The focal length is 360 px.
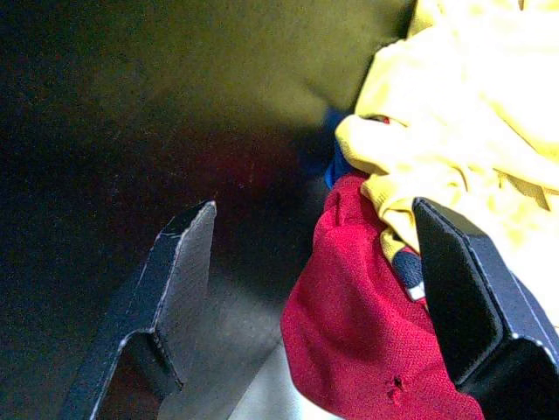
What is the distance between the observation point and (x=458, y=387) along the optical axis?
7.7 centimetres

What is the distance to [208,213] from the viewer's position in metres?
0.102

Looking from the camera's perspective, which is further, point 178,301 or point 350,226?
point 350,226

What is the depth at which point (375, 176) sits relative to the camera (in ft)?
0.653

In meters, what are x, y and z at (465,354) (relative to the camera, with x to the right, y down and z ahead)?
(0.041, 0.032, 0.077)

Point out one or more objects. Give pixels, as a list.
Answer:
- red garment (357, 342)

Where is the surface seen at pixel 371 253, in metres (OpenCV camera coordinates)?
(0.049, 0.023, 0.187)

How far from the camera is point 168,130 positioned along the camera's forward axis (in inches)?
4.72

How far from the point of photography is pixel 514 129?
195mm

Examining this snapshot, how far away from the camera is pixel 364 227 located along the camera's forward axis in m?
0.200

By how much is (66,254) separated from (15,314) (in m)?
0.022

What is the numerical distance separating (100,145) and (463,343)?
10.7 cm

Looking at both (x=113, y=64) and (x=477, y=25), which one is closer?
(x=113, y=64)

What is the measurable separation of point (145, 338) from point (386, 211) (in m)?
0.137

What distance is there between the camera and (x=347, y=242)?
0.643ft

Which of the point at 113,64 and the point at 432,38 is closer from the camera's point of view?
the point at 113,64

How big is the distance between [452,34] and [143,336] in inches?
10.15

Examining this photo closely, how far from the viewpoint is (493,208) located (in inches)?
7.71
